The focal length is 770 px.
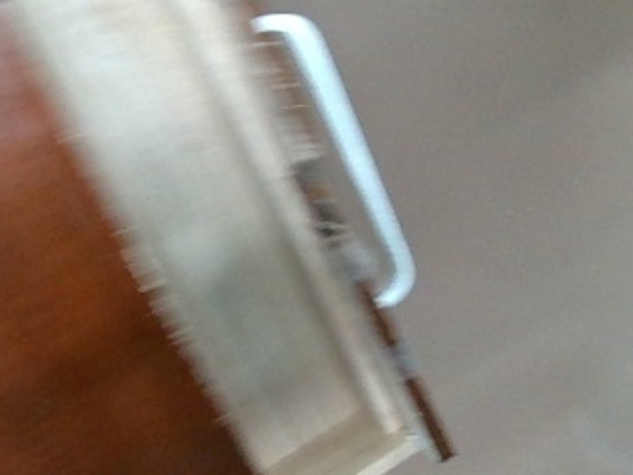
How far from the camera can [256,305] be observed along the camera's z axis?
0.42 m

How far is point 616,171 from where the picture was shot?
665mm

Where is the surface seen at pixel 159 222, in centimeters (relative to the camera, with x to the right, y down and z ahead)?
(-8.0, -0.8, 38.3)

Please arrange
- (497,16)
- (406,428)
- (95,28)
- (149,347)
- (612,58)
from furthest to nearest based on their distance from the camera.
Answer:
(612,58), (497,16), (406,428), (95,28), (149,347)

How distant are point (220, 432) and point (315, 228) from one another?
0.348 feet

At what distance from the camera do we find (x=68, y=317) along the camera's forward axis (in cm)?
30.5

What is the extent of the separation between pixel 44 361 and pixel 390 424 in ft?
0.69

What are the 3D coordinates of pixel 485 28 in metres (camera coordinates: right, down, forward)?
(0.123, -0.154, 0.594)

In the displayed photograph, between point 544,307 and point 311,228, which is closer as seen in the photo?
point 311,228

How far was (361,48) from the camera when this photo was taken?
559 millimetres

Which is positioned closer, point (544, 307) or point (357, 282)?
point (357, 282)

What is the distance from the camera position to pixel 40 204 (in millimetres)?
293

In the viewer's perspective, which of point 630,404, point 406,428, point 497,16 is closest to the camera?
point 406,428

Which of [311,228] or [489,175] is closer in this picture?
[311,228]

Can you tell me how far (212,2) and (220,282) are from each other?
0.470 feet

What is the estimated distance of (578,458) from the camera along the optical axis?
0.71 metres

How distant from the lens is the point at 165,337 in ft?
1.06

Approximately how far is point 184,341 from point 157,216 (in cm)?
8.2

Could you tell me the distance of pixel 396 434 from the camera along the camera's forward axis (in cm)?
43.6

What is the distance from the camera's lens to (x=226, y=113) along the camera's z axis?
0.37 m

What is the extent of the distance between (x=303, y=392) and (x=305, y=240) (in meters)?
0.10

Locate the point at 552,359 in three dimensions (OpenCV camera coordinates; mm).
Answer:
(200, 105, 679)

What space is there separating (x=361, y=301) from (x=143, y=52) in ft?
0.52
